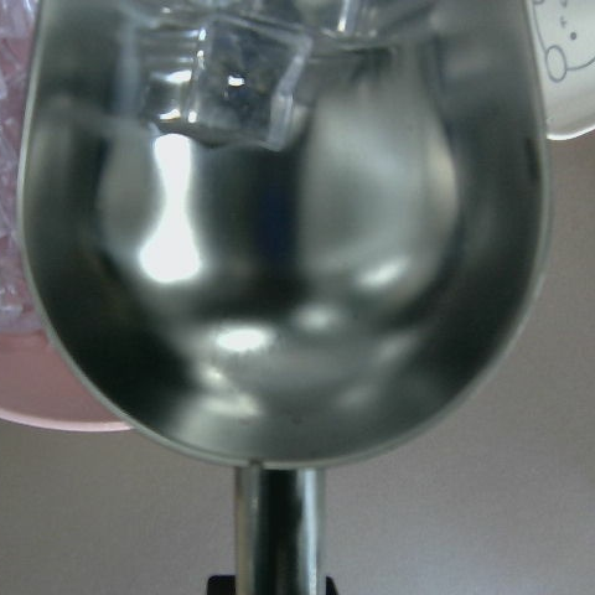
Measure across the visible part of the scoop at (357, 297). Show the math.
Physical span ≈ 9.2 cm
Opposite edges: (37, 297), (531, 297)
Span in pixels = 531 - 37 = 494 px
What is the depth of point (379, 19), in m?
0.123
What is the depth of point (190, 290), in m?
0.127
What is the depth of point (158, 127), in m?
0.129
